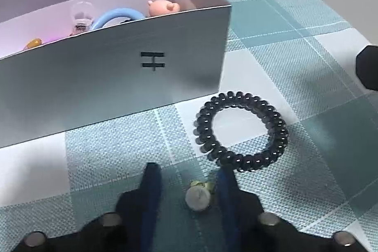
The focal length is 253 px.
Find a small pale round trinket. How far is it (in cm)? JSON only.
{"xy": [198, 198], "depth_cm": 11.1}
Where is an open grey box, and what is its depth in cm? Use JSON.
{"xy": [89, 77], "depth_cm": 11.7}
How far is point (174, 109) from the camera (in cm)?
15.4
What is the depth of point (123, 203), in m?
0.088
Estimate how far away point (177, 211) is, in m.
0.116
